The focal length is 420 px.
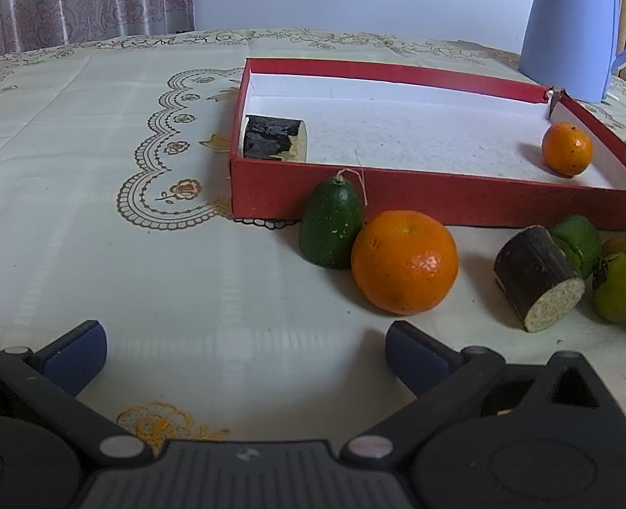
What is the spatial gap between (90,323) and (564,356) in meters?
0.139

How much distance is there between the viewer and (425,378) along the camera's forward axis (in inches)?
4.57

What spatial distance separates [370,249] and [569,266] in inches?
3.51

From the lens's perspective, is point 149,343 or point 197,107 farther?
point 197,107

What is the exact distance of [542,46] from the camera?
1.635ft

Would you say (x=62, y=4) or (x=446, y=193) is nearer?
(x=446, y=193)

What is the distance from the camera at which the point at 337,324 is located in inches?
6.54

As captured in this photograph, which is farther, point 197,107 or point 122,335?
point 197,107

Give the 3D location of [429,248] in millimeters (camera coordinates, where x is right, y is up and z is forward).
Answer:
(45, 2, 161)

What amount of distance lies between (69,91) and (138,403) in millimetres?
357

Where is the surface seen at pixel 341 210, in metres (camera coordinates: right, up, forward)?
(0.012, 0.018, 0.177)

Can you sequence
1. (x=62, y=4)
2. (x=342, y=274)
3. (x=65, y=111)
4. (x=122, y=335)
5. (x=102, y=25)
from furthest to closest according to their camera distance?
(x=102, y=25)
(x=62, y=4)
(x=65, y=111)
(x=342, y=274)
(x=122, y=335)

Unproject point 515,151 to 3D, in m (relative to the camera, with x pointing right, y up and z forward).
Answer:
(0.167, 0.079, 0.310)

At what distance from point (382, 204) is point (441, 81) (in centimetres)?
21.1

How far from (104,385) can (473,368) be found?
118 mm

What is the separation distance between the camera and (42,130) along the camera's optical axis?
281 millimetres

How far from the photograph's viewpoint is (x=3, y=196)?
0.209m

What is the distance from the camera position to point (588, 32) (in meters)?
0.445

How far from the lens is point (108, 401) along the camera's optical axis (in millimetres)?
126

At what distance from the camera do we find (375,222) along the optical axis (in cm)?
17.0

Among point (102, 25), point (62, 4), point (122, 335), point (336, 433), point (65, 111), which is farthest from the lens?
point (102, 25)

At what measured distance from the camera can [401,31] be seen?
42.29 inches

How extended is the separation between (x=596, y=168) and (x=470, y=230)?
7.76 inches
